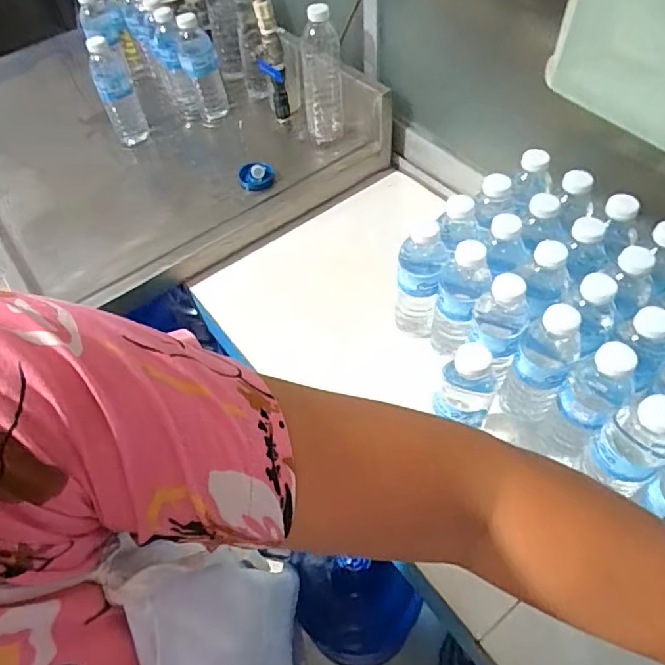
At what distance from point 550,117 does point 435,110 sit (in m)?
0.236

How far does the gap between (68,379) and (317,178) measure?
0.727m

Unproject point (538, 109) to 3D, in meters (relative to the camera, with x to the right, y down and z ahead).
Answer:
(0.405, -0.439, 1.029)

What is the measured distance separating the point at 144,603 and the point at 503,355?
447 millimetres

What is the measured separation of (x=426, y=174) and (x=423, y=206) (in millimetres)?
55

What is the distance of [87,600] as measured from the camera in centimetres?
20.1

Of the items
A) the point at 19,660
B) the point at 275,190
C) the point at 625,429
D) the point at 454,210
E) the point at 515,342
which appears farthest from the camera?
the point at 275,190

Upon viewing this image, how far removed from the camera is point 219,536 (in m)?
0.209

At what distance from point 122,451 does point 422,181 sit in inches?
33.20

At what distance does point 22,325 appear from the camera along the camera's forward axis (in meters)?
0.179

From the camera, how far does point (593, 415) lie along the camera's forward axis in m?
0.493

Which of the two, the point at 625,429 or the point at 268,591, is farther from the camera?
the point at 625,429

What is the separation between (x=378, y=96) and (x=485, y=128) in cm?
33.0

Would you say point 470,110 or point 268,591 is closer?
point 268,591

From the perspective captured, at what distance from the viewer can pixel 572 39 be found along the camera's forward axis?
0.565 meters

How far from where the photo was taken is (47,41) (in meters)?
1.324

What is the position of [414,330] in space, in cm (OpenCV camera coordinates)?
(10.7, -0.3, 68.2)

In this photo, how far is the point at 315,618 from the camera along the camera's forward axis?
2.994 feet

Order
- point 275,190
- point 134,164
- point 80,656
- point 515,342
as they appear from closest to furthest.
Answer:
1. point 80,656
2. point 515,342
3. point 275,190
4. point 134,164

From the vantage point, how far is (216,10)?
1036 millimetres

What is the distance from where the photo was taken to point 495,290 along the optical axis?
522 mm

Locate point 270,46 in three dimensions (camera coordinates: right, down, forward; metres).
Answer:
(-0.103, -0.474, 0.857)

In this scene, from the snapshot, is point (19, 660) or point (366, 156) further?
point (366, 156)
